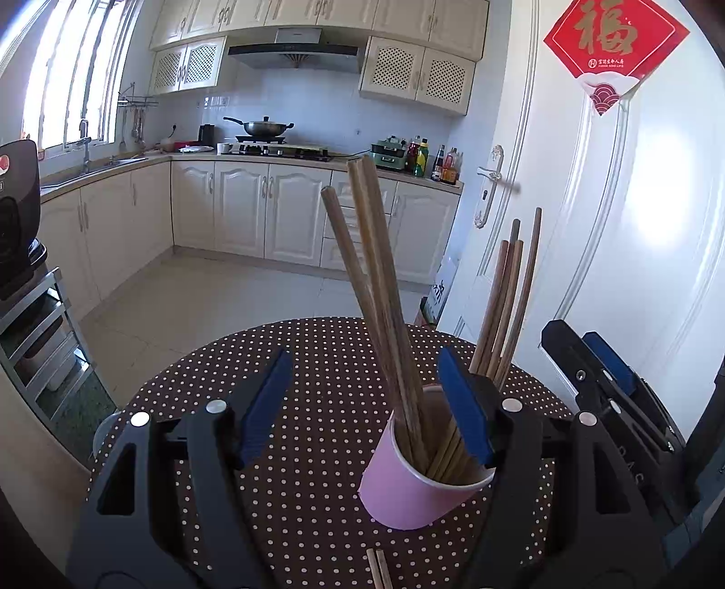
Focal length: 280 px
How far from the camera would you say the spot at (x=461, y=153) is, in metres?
1.68
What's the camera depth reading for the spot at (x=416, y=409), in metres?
0.15
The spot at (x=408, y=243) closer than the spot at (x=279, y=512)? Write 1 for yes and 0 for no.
0
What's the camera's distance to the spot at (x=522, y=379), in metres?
0.34
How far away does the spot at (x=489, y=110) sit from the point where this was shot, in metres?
1.31
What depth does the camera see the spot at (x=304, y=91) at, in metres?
1.75
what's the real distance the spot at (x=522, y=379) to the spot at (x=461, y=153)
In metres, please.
1.72
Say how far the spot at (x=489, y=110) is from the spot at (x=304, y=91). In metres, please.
1.34
